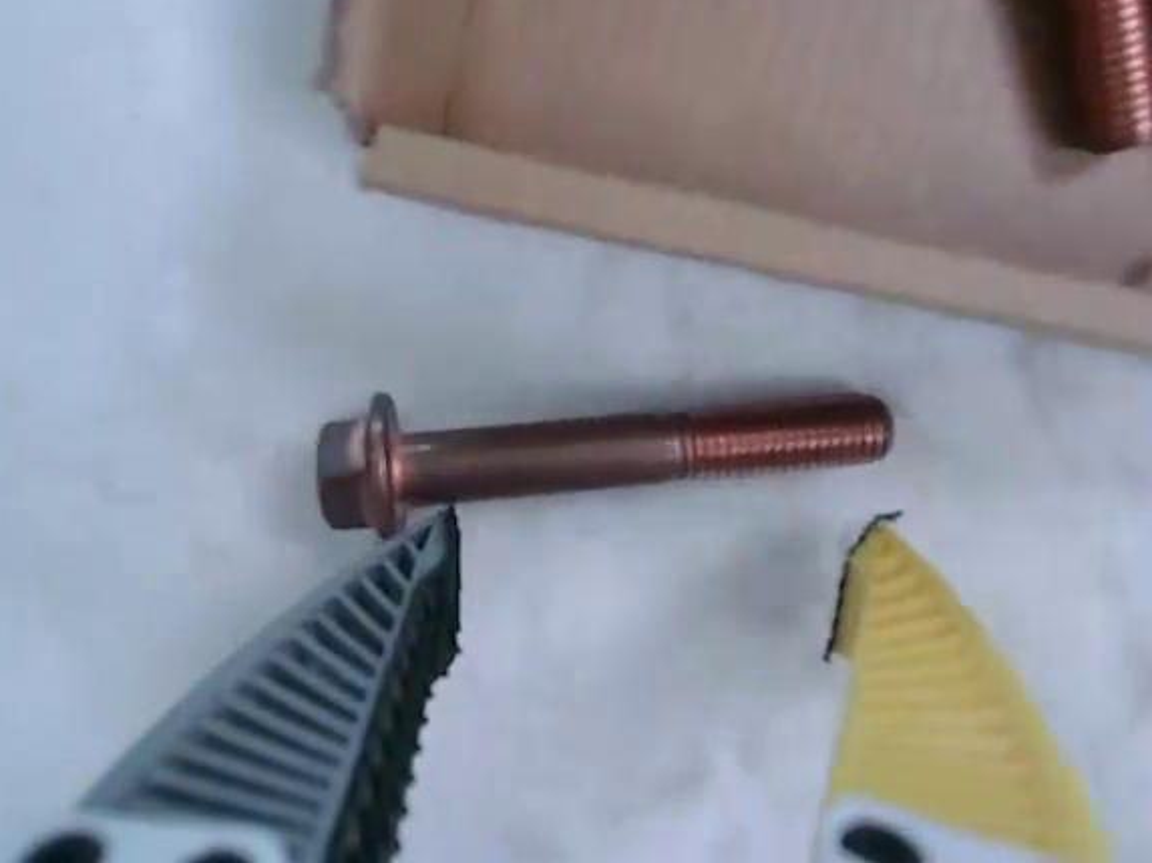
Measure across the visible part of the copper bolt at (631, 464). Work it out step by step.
Actual span ≈ 9.6 cm
Endpoints: (316, 466), (865, 463)
Span in pixels = sqrt((865 - 316)^2 + (466 - 463)^2) = 549 px
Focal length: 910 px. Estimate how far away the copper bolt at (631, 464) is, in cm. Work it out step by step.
Distance = focal length * actual span / span in pixels = 910 * 9.6 / 549 = 15.9 cm
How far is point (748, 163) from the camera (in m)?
0.161
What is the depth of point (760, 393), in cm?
16.6
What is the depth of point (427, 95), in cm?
14.6
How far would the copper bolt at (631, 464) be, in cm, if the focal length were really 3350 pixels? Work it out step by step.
Distance = focal length * actual span / span in pixels = 3350 * 9.6 / 549 = 58.6 cm
